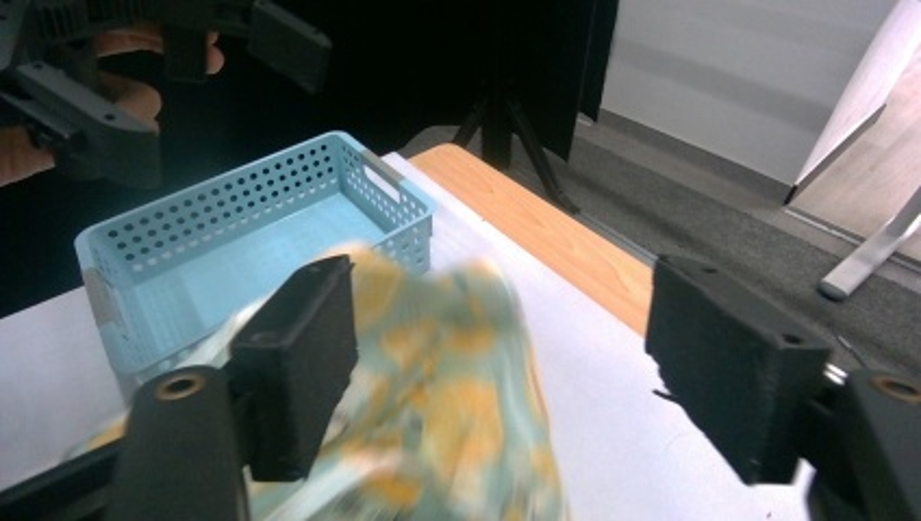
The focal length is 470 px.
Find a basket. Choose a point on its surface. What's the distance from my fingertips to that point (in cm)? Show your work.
Where the fingertips would meet: at (497, 287), depth ≈ 11.2 cm
Basket: at (200, 252), depth ≈ 53.8 cm
Ahead = object depth - fingertip depth = 53.8 - 11.2 = 42.6 cm
Right of the fingertips ≈ -30.5 cm
Down from the fingertips ≈ -1.4 cm
Straight-line distance = √(ahead² + right² + down²) = √(42.6² + (-30.5)² + (-1.4)²) = 52.4 cm
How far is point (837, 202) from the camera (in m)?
1.51
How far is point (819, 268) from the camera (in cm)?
130.8
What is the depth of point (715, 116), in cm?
155.4
